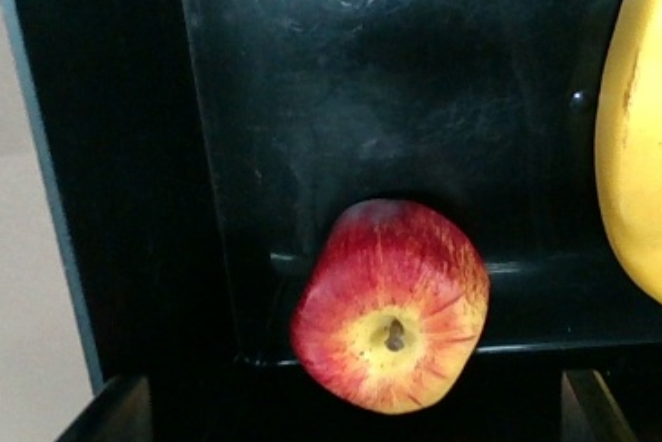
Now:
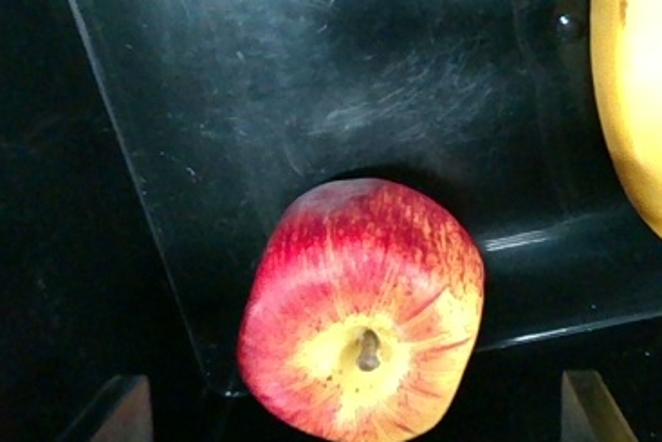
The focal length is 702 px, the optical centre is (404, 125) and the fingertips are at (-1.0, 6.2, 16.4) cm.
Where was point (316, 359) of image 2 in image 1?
[354, 337]
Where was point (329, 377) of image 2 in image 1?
[361, 353]
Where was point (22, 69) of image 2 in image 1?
[154, 77]
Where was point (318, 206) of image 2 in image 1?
[368, 217]
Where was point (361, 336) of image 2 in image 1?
[389, 324]
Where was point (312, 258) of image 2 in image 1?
[365, 258]
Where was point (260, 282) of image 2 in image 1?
[321, 271]
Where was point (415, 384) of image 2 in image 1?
[428, 366]
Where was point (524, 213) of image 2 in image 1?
[521, 245]
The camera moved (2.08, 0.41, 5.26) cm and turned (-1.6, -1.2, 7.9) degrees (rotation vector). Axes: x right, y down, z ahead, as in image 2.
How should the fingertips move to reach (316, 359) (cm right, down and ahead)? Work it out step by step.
In image 1: (354, 337)
Lens distortion: small
With the camera's turn undone = (354, 337) rotated by (1.6, 1.2, -7.9) degrees = (397, 319)
Parallax in x = 397 - 316 = 81 px
Pixels from centre = 397 - 404 = -7 px
Depth = (focal length * move right - pixels from centre * move ahead) / parallax = (702 * 2.08 - (-7) * 5.26) / 81 = (1460.16 - (-36.82)) / 81 = 1496.98 / 81 = 18.5 cm
Right of the camera = (x - centre x) * depth / focal length = (316 - 404) * 18.5 / 702 = -2.3 cm
Down from the camera = (y - centre y) * depth / focal length = (359 - 125) * 18.5 / 702 = 6.2 cm
Offset = (right, down, depth) - fingertips = (-2.3, 6.2, 18.5) - (-1.0, 6.2, 16.4) = (-1.3, 0.0, 2.1) cm
If I closed now, would that point be between the fingertips? no
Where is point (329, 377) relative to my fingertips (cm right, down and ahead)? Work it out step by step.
In image 1: (361, 353)
Lens distortion: small
With the camera's turn undone = (361, 353) rotated by (1.6, 1.2, -7.9) degrees = (406, 334)
Parallax in x = 406 - 329 = 77 px
Pixels from centre = 406 - 404 = 2 px
Depth = (focal length * move right - pixels from centre * move ahead) / parallax = (702 * 2.08 - 2 * 5.26) / 77 = (1460.16 - 10.52) / 77 = 1449.64 / 77 = 18.8 cm
Right of the camera = (x - centre x) * depth / focal length = (329 - 404) * 18.8 / 702 = -2.0 cm
Down from the camera = (y - centre y) * depth / focal length = (377 - 125) * 18.8 / 702 = 6.7 cm
Offset = (right, down, depth) - fingertips = (-2.0, 6.7, 18.8) - (-1.0, 6.2, 16.4) = (-1.0, 0.5, 2.4) cm
If I closed now, would that point be between the fingertips? no
